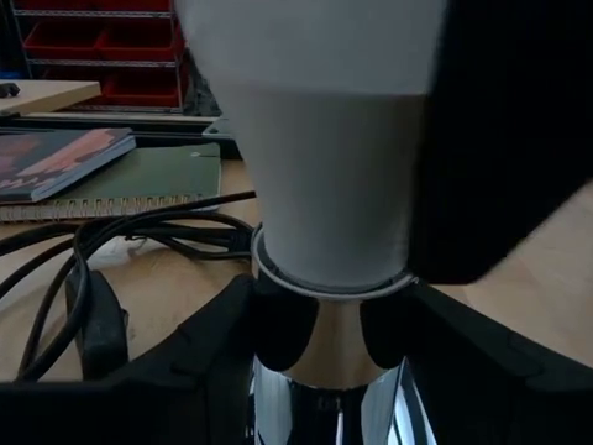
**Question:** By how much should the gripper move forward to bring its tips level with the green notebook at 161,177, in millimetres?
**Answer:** About 191 millimetres.

